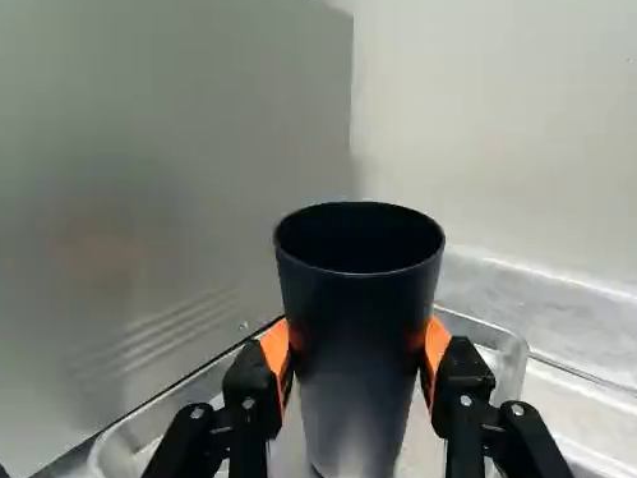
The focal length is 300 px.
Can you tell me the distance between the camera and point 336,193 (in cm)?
35.9

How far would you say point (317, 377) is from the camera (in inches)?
5.45

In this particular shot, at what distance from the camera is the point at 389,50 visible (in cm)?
37.4

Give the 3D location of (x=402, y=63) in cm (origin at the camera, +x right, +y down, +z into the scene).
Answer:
(9.9, -20.3, 36.8)

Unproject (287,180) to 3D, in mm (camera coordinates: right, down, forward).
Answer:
(-28, -53, 296)

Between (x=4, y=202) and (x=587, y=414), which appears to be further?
(x=587, y=414)

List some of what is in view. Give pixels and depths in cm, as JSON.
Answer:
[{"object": "back wall", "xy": [545, 116], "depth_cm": 28.9}, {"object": "shiny metal tray", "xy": [509, 361], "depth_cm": 28.2}]

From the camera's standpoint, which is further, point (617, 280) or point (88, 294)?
point (617, 280)

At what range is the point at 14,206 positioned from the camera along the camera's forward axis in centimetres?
16.4

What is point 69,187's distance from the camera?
0.588 ft

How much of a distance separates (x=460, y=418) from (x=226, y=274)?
0.685ft

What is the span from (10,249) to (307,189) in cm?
21.4

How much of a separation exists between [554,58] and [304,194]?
268 mm

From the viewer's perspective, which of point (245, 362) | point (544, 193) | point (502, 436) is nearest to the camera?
point (502, 436)

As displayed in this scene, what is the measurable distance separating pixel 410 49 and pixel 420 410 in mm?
383

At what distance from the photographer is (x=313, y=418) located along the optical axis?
157mm

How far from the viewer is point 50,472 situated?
217 millimetres

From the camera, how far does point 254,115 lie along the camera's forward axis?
0.841 feet
